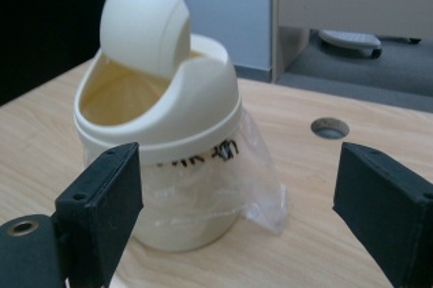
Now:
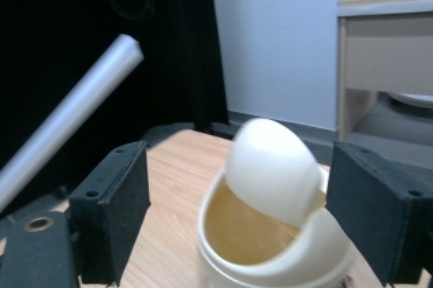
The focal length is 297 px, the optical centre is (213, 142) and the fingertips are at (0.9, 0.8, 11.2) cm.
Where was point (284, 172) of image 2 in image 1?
[148, 12]
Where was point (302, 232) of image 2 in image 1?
[172, 82]
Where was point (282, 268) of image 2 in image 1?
[150, 121]
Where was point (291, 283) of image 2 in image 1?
[164, 139]
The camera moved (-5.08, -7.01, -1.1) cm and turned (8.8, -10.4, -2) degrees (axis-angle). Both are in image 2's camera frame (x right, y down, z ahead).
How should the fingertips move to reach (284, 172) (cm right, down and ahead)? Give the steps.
Match in image 1: (148, 12)
Lens distortion: small
Corrected for the turn = (148, 12) rotated by (-8.8, 10.4, 2) degrees = (208, 64)
Parallax in y = 64 - 172 = -108 px
Pixels from centre = 64 - 142 = -78 px
Depth = (focal length · move down - pixels from centre · move ahead) / parallax = (297 · (-7.01) - (-78) · (-1.1)) / (-108) = (-2081.97 - 85.8) / (-108) = -2167.77 / (-108) = 20.1 cm
Right of the camera = (x - centre x) · depth / focal length = (284 - 213) · 20.1 / 297 = 4.8 cm
Down from the camera = (y - centre y) · depth / focal length = (172 - 142) · 20.1 / 297 = 2.0 cm
Offset = (right, down, depth) - fingertips = (4.8, 2.0, 20.1) - (0.9, 0.8, 11.2) = (3.9, 1.2, 8.9) cm
Would the fingertips close on that exact spot? no
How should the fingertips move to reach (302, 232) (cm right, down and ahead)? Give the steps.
Match in image 1: (172, 82)
Lens distortion: small
Corrected for the turn = (172, 82) rotated by (-8.8, 10.4, 2) degrees = (228, 128)
Parallax in y = 128 - 232 = -104 px
Pixels from centre = 128 - 142 = -14 px
Depth = (focal length · move down - pixels from centre · move ahead) / parallax = (297 · (-7.01) - (-14) · (-1.1)) / (-104) = (-2081.97 - 15.4) / (-104) = -2097.37 / (-104) = 20.2 cm
Right of the camera = (x - centre x) · depth / focal length = (302 - 213) · 20.2 / 297 = 6.1 cm
Down from the camera = (y - centre y) · depth / focal length = (232 - 142) · 20.2 / 297 = 6.1 cm
Offset = (right, down, depth) - fingertips = (6.1, 6.1, 20.2) - (0.9, 0.8, 11.2) = (5.2, 5.3, 9.0) cm
Would the fingertips close on that exact spot? no
